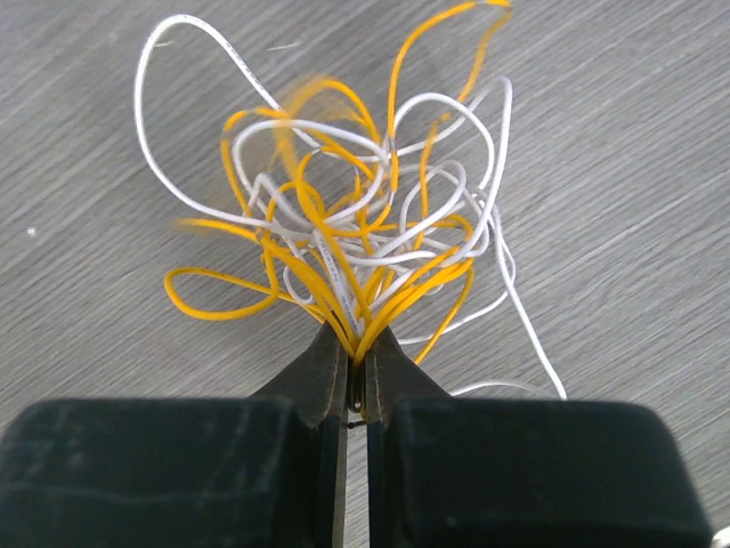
how far is the point at [642, 352] from the point at [372, 101] in real life
In inches, please. Just the number. -> 6.3
how far the point at [172, 22] from the point at [202, 240]
In inches, please. Just the number. -> 3.4
I want to know how far the point at [551, 271] is from the point at [406, 57]. In inches, please. Just the number. -> 4.2
How far is the point at [202, 240] from where the picture was taken, in inches? Just the number. -> 7.4
From the camera, how far is the point at [388, 80], in inches? Just the number. -> 6.9
Looking at this photo, what's the depth of the point at [551, 271], in inches? Just the number. -> 7.5
For this image, is the point at [372, 101] less than 14 inches away from the camera? -> yep
